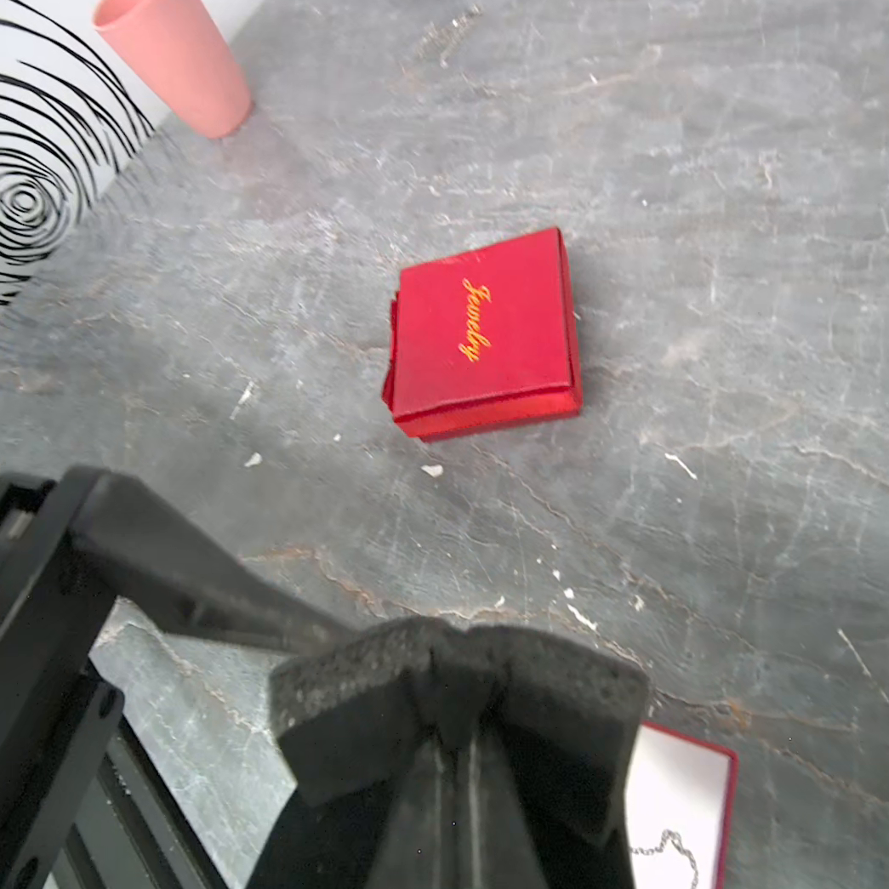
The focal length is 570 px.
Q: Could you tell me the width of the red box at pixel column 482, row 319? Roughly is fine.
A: 9 cm
